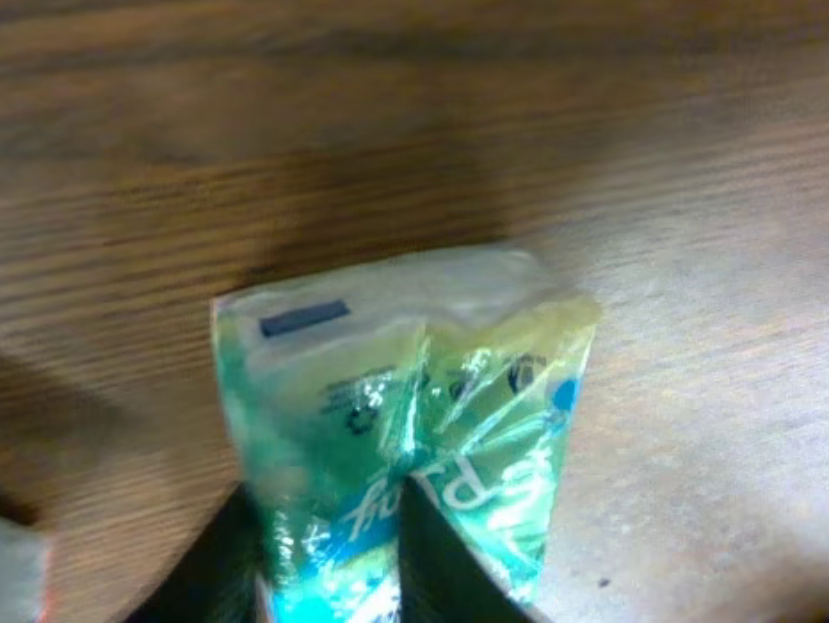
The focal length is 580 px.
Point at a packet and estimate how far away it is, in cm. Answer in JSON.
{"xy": [399, 362], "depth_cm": 7.3}
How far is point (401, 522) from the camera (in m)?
0.080
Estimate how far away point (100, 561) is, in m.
0.110
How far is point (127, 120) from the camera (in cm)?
7.0
